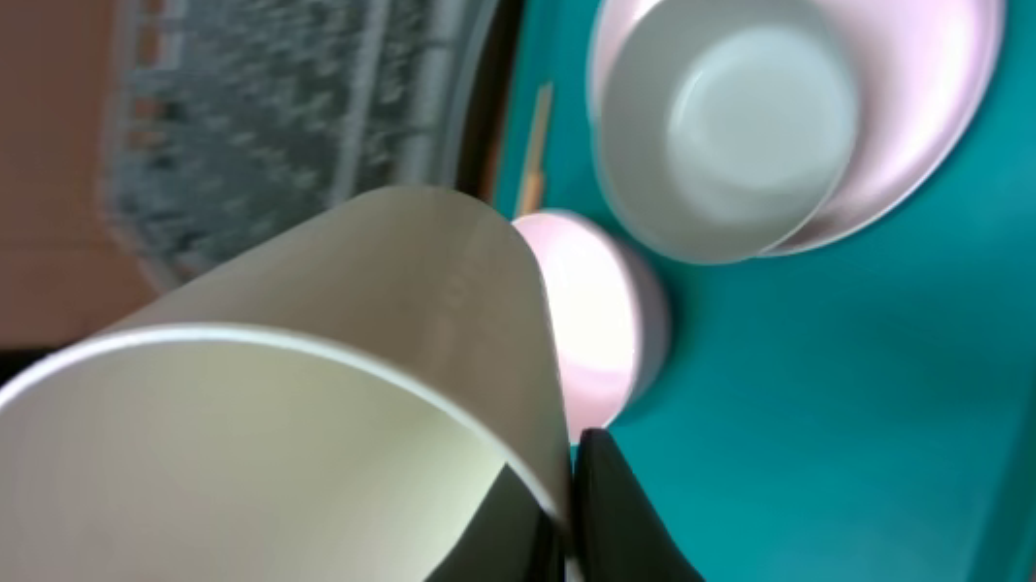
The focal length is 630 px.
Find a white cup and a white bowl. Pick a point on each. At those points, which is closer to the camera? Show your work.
White cup: pixel (270, 437), depth ≈ 11.6 cm
White bowl: pixel (728, 119), depth ≈ 30.4 cm
Compare the depths: 11.6 < 30.4
Closer to the camera: white cup
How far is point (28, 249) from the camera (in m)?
0.730
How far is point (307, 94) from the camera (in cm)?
54.0
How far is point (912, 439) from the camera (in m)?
0.258
